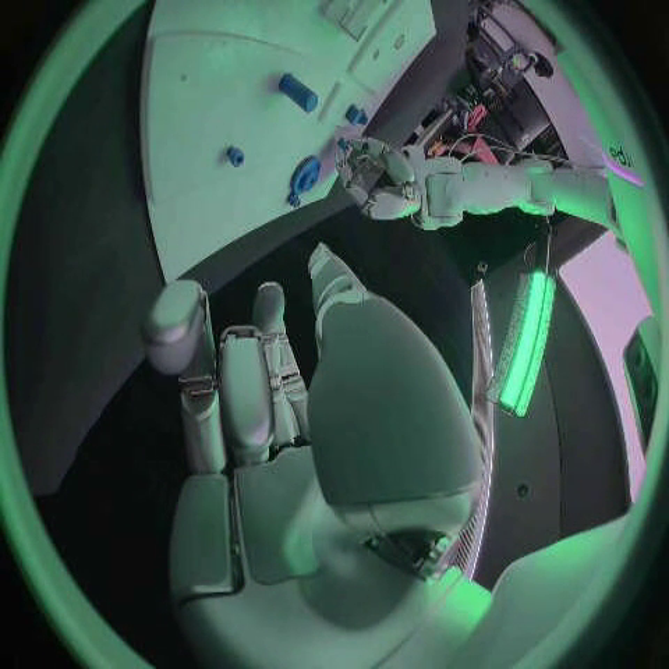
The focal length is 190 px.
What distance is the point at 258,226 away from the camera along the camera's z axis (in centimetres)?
29.6

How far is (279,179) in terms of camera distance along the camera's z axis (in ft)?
0.792

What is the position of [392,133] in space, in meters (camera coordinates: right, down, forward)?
(0.179, -0.459, 0.404)

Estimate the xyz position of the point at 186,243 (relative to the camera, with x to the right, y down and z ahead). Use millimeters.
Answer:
(-170, -85, 173)

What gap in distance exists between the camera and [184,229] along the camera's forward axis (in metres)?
0.157

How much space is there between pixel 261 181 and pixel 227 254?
0.379ft

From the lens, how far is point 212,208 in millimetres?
175

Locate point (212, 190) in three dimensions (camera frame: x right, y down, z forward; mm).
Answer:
(-125, -122, 155)

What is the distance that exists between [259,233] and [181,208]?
0.194m

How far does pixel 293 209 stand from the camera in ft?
1.181

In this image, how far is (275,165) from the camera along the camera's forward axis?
0.685 feet

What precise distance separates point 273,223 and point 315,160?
12.8cm

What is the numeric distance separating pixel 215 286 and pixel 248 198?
15.8 centimetres

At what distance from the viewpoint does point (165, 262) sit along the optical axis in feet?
0.526

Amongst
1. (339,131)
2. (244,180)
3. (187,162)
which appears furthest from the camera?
(339,131)

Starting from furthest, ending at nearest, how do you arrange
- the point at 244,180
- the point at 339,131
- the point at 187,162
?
1. the point at 339,131
2. the point at 244,180
3. the point at 187,162

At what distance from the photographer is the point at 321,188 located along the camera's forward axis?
0.384 m

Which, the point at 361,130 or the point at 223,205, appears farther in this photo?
the point at 361,130

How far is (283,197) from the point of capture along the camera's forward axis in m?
0.291

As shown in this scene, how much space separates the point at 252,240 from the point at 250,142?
0.180m

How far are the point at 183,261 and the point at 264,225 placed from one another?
0.163m
